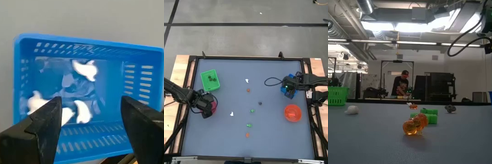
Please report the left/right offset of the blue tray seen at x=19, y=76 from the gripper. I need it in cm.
5.5 cm left

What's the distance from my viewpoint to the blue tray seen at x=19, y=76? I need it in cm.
About 12.2 cm

